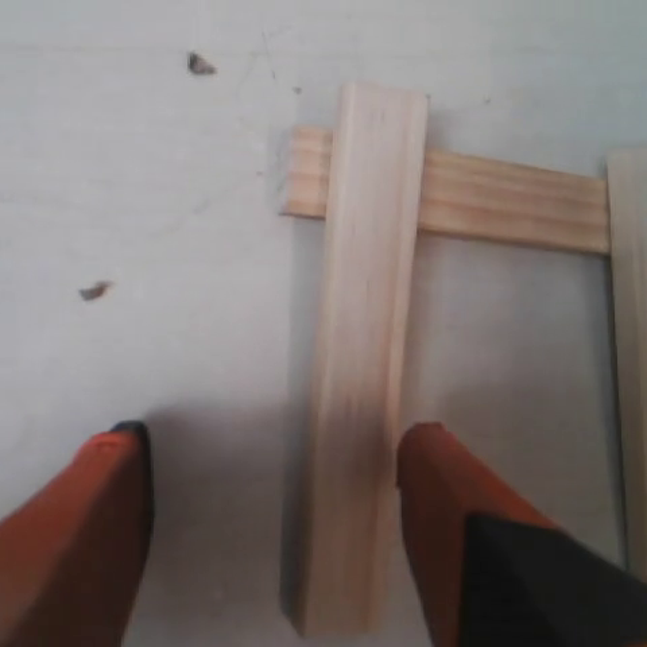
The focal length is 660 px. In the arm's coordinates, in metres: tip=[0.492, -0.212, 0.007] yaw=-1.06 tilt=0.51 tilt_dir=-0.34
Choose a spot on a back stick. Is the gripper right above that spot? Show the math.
Back stick: at (503, 200)
Where the gripper would land: (240, 441)
Gap right in the image: about 0.062 m
Gap up in the image: about 0.053 m
Image right, in the arm's axes = (cos(yaw), sin(yaw)) = (cos(-1.06), sin(-1.06)) = (0.489, -0.872)
Image up, in the arm's axes = (-sin(yaw), cos(yaw)) = (0.872, 0.489)
Move = gap right * image right + gap up * image up = 0.062 * (0.489, -0.872) + 0.053 * (0.872, 0.489) = (0.077, -0.028) m
New position = tip + move = (0.492, -0.212) + (0.077, -0.028) = (0.569, -0.240) m
Distance to move = sqrt(0.077^2 + (-0.028)^2) = 0.082 m
Lined up (within 0.02 m)? 0.082 >= 0.02, so no
